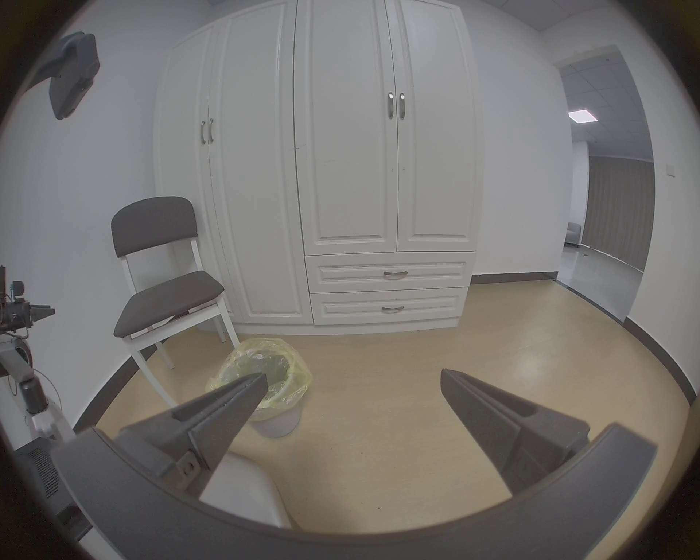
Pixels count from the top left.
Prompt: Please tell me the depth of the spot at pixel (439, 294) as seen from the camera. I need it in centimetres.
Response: It's about 88.5 cm away.

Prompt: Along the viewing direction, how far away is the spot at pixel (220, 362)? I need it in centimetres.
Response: Its depth is about 78.4 cm.

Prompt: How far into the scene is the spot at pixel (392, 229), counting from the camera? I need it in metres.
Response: 0.761 m from the camera.

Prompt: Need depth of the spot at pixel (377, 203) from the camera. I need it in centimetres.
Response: It's 71.8 cm away.

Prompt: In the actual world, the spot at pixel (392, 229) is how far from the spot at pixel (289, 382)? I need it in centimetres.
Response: Just about 66.3 cm.

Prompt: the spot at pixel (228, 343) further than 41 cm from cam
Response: yes

